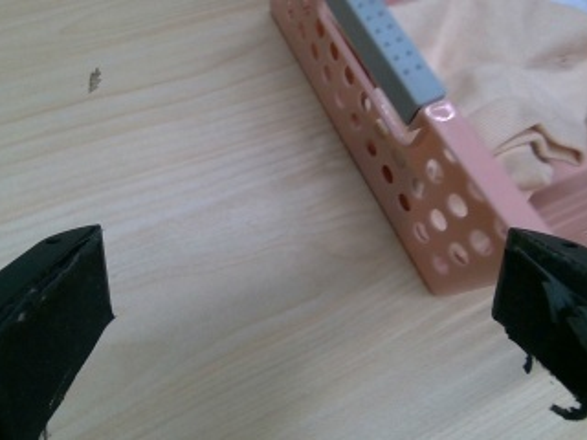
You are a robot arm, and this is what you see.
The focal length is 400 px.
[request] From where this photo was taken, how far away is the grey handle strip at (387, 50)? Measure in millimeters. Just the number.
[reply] 130
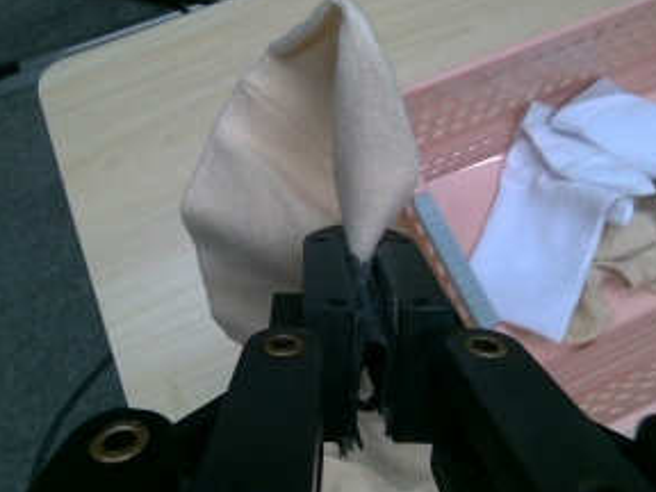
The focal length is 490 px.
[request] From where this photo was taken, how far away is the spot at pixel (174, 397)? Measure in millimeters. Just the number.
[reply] 314
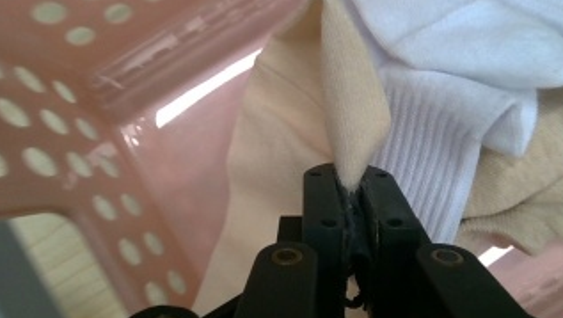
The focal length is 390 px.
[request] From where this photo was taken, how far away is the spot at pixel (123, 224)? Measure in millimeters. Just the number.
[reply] 123
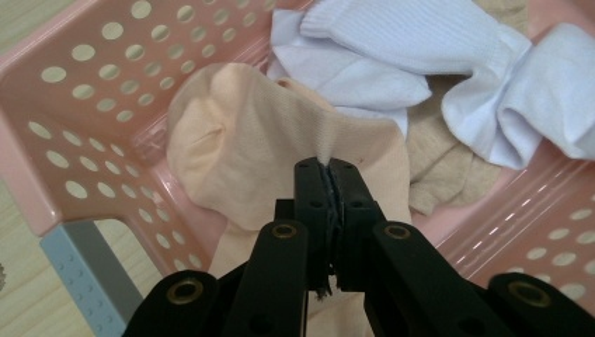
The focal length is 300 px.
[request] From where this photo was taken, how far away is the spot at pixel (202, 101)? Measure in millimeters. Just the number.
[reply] 165
